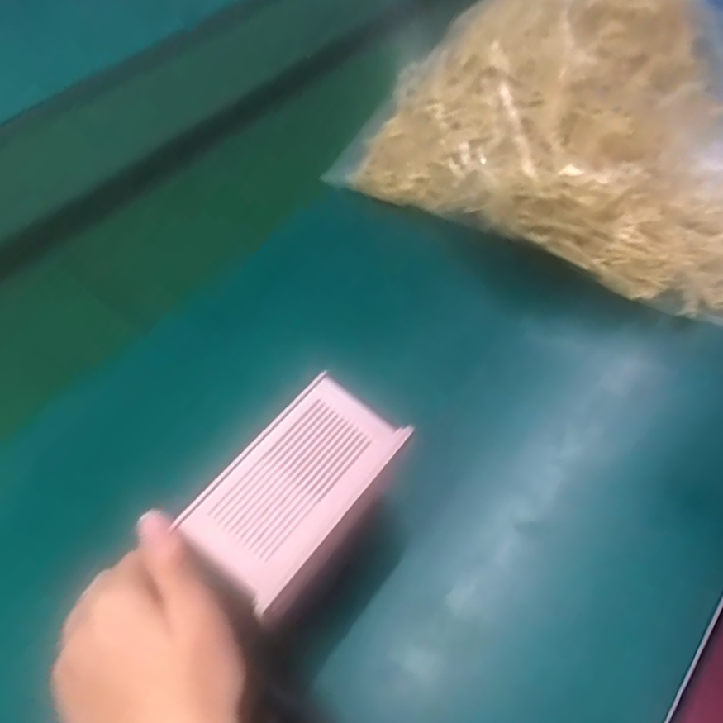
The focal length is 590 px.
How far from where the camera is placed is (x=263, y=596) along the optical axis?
252 mm

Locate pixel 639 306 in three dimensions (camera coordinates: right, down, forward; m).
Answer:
(0.214, -0.042, 0.444)

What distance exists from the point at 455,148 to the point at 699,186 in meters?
0.189

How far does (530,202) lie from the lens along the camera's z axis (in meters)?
0.445

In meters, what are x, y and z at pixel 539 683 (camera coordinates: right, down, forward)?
(0.104, 0.189, 0.330)

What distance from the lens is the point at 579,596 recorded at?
0.347 m

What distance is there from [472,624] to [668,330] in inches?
10.43

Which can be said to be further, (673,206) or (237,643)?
(673,206)

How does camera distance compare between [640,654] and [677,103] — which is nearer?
[640,654]

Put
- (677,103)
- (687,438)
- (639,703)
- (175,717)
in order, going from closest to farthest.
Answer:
(175,717), (639,703), (687,438), (677,103)

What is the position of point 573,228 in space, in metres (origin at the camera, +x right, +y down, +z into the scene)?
(0.161, -0.101, 0.447)

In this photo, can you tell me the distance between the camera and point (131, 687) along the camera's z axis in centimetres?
26.2

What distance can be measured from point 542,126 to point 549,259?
9.8 cm

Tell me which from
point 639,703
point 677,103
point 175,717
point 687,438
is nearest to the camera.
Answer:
point 175,717

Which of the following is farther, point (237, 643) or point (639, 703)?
point (639, 703)

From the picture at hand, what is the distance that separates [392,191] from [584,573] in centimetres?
36.8

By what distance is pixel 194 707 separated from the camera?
0.844ft

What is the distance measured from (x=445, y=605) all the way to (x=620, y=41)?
18.93 inches

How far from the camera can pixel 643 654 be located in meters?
0.332

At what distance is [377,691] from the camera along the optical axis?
319 millimetres

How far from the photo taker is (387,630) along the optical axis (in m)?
0.337

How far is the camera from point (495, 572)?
0.354 m

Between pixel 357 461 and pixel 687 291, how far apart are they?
31.2 centimetres
